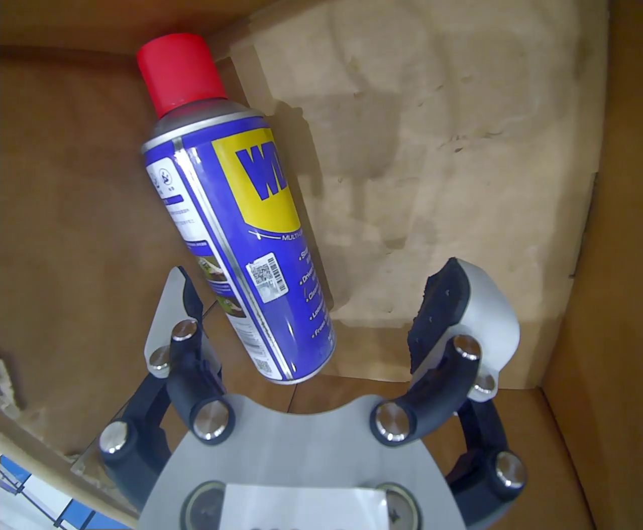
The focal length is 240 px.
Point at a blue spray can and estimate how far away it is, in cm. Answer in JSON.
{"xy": [241, 236], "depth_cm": 11.1}
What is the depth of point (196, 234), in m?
0.112
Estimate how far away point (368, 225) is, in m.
0.155
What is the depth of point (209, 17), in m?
0.102
